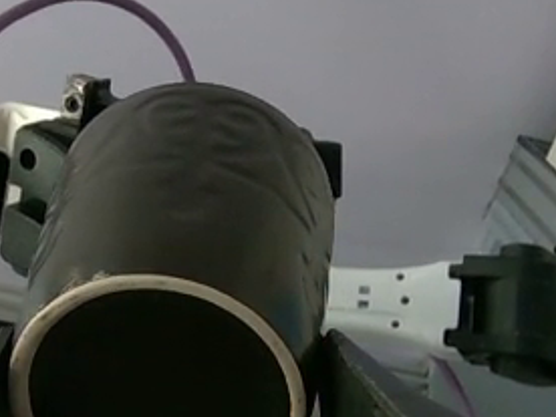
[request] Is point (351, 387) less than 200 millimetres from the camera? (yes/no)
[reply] Yes
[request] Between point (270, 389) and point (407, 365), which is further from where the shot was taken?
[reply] point (407, 365)
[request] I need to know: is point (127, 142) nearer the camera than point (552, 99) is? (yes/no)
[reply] Yes
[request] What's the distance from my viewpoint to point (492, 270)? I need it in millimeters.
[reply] 539
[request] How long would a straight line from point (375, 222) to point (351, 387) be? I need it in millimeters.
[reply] 763
